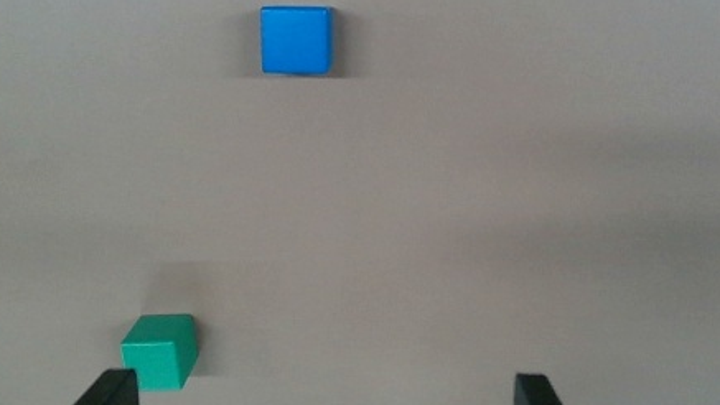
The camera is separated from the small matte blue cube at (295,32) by 480 mm.
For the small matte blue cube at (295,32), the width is 52 mm.
